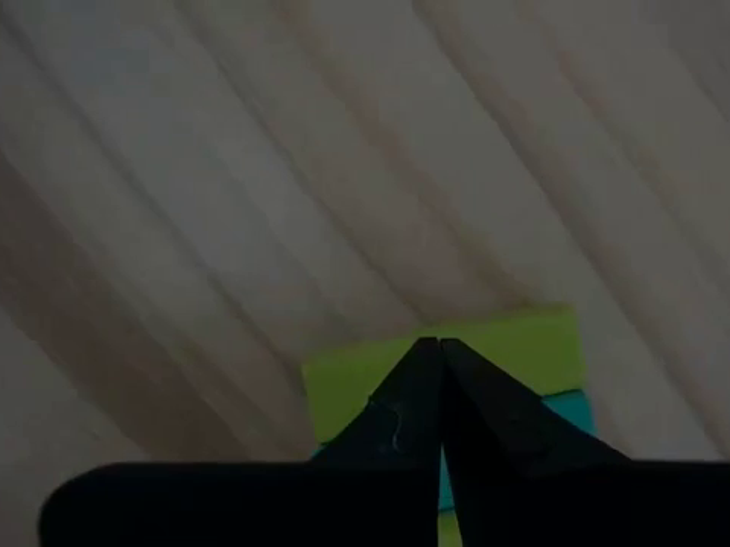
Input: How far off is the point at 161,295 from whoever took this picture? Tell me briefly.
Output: 142 millimeters.
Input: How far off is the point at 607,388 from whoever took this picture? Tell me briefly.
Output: 146 millimeters.
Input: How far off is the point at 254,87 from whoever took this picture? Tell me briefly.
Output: 142 millimeters.
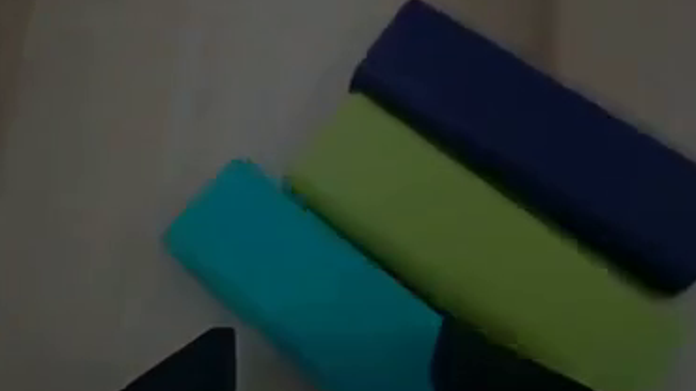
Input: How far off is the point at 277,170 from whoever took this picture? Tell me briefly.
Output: 130 millimeters.
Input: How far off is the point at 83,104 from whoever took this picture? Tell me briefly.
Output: 134 millimeters.
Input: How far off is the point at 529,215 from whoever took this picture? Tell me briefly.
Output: 116 millimeters.
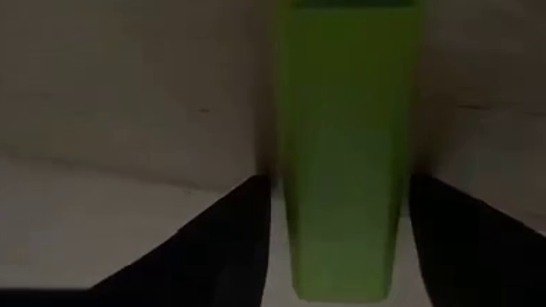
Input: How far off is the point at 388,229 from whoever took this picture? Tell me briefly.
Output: 96 millimeters.
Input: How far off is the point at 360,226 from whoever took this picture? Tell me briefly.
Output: 96 millimeters.
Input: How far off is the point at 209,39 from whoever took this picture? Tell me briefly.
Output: 86 millimeters.
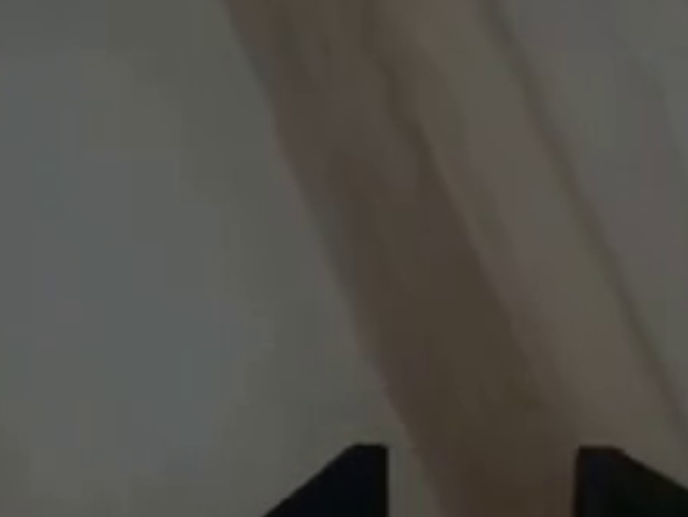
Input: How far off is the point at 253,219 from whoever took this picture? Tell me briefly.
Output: 203 millimeters.
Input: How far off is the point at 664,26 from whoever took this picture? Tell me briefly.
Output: 205 millimeters.
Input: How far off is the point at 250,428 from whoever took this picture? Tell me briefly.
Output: 195 millimeters.
